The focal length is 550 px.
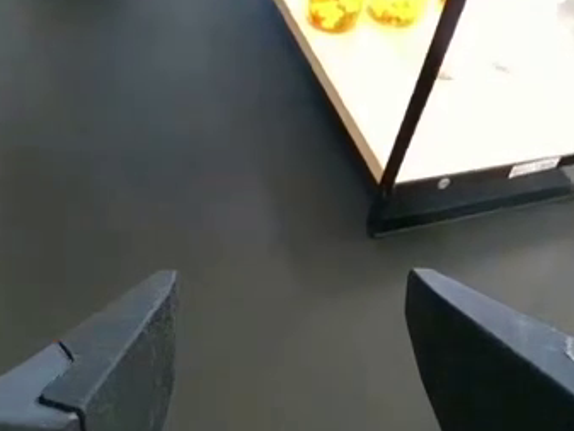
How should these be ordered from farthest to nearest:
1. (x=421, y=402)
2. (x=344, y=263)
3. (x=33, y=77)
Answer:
(x=33, y=77) → (x=344, y=263) → (x=421, y=402)

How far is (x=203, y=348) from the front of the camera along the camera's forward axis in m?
0.276

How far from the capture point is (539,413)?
0.069 m

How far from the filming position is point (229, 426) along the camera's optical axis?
0.832 ft

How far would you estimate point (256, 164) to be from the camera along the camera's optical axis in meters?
0.364

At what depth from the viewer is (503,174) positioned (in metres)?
0.331

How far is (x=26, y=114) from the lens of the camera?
367 millimetres

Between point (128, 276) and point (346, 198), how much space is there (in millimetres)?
144

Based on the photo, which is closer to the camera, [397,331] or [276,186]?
[397,331]

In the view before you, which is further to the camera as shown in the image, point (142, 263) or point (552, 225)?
point (552, 225)

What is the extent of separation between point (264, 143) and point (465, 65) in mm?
146

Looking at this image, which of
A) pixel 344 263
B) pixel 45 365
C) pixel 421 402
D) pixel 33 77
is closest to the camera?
pixel 45 365

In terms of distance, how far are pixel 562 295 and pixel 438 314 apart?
268 millimetres

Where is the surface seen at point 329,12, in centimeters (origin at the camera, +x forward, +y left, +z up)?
(38.6, -2.9, 14.2)

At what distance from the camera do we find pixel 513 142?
1.096 ft

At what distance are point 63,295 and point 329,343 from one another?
14.2 centimetres

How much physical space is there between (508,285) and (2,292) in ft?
0.920

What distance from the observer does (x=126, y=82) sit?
15.83 inches

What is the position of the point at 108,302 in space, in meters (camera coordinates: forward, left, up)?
(0.286, 0.094, -0.046)

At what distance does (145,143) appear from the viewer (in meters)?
0.363

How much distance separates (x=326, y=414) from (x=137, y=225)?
0.150 m

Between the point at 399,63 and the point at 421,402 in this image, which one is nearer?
the point at 421,402

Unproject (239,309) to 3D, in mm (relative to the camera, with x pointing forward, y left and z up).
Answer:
(293, 26, -50)
